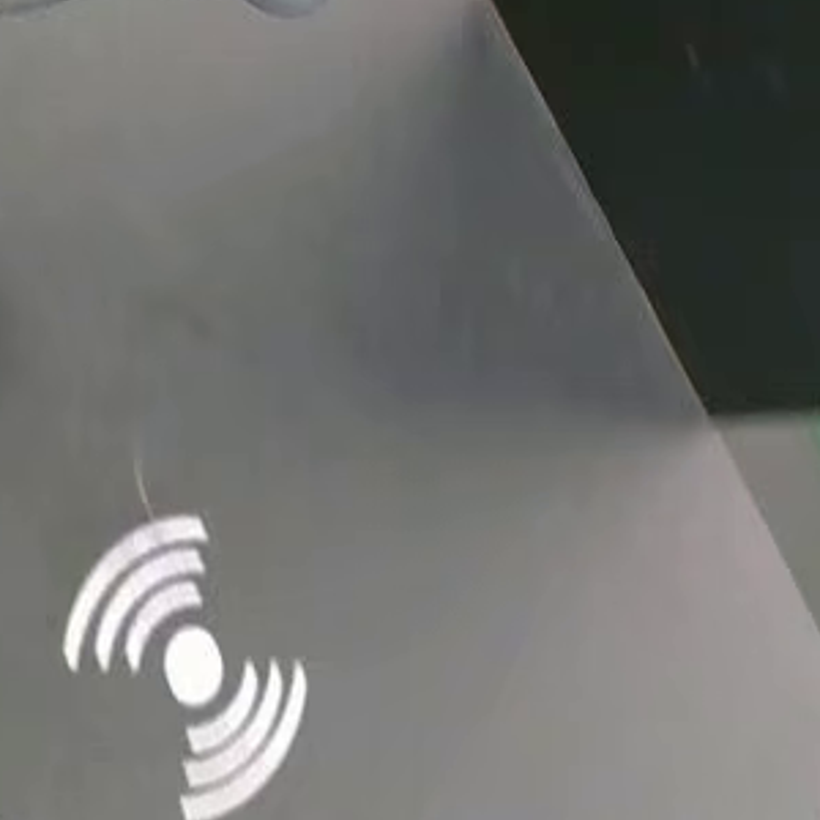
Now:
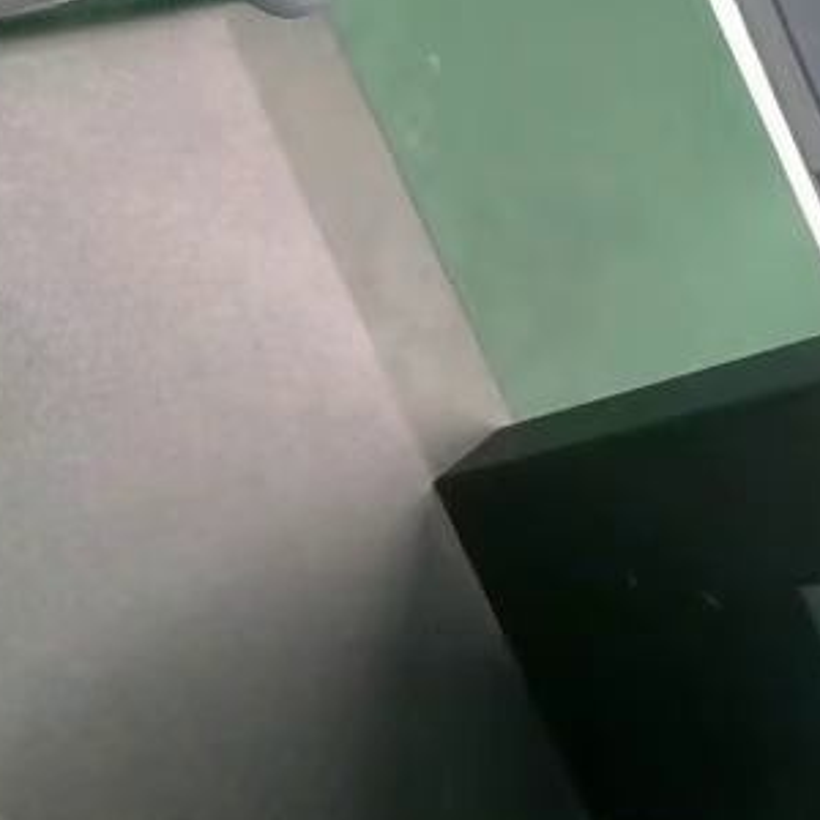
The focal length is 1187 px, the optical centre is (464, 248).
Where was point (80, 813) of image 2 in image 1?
[158, 281]
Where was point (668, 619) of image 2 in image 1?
[729, 98]
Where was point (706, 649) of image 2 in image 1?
[768, 124]
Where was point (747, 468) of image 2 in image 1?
out of view
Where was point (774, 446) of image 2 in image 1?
out of view
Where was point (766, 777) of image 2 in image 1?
out of view
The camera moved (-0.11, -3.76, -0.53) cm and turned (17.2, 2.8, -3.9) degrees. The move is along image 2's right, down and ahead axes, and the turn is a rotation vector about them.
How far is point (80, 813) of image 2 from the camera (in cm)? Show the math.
In image 1: (158, 281)
Lens distortion: small
Corrected for the turn = (158, 281) rotated by (-17.2, -2.8, 3.9) degrees = (62, 630)
Disparity in y = 630 - 813 = -183 px
Pixels from centre = 630 - 248 = 382 px
Depth = (focal length * move down - pixels from centre * move ahead) / disparity = (1187 * (-3.76) - 382 * (-0.53)) / (-183) = (-4463.12 - (-202.46)) / (-183) = -4260.66 / (-183) = 23.3 cm
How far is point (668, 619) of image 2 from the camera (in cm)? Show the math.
In image 1: (729, 98)
Lens distortion: small
Corrected for the turn = (729, 98) rotated by (-17.2, -2.8, 3.9) degrees = (668, 473)
Disparity in y = 473 - 619 = -146 px
Pixels from centre = 473 - 248 = 225 px
Depth = (focal length * move down - pixels from centre * move ahead) / disparity = (1187 * (-3.76) - 225 * (-0.53)) / (-146) = (-4463.12 - (-119.25)) / (-146) = -4343.87 / (-146) = 29.8 cm
